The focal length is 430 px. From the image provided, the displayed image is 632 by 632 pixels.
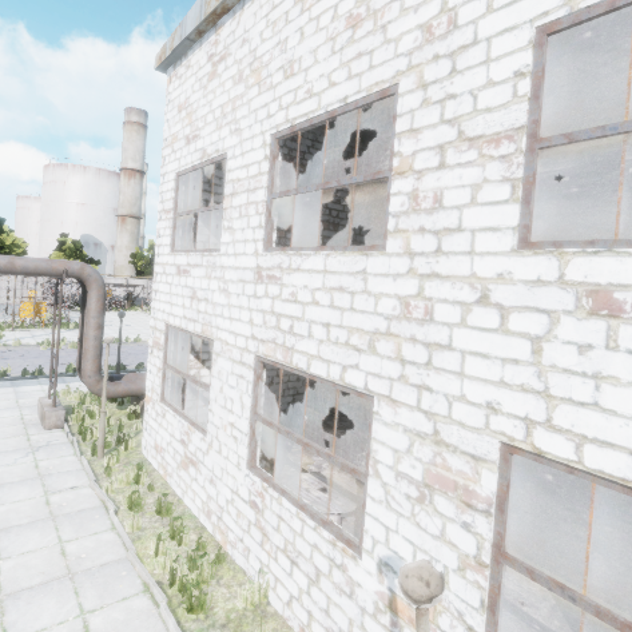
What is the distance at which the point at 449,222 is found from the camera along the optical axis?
15.7ft

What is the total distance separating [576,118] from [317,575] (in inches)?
520

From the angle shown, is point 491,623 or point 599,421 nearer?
point 599,421

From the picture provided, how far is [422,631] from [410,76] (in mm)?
5508

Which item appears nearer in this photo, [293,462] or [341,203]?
[293,462]

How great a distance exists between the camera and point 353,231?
16.4 m

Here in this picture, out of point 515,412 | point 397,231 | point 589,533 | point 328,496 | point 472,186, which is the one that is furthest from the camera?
point 589,533

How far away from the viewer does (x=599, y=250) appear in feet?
12.3

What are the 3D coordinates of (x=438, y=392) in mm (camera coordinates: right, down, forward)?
(1335, 821, 4917)

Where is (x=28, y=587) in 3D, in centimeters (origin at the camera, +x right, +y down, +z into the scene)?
(-470, 440, 696)

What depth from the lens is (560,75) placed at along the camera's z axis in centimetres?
1195

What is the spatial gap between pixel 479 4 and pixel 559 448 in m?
4.51

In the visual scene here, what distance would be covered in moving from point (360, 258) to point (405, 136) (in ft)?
5.32

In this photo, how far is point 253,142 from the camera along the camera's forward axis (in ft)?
25.9

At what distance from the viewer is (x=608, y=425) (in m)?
3.74

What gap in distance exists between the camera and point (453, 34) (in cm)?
471

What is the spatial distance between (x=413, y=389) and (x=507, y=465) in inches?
47.0

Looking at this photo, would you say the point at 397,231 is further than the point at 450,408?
Yes

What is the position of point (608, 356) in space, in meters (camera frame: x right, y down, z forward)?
(2.37, 0.31, 3.72)

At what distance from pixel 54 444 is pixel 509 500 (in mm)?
12437

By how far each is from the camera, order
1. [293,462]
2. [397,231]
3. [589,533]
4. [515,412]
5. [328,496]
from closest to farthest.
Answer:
[515,412] < [397,231] < [328,496] < [589,533] < [293,462]

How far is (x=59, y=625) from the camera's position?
20.8 ft

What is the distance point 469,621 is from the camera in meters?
4.68
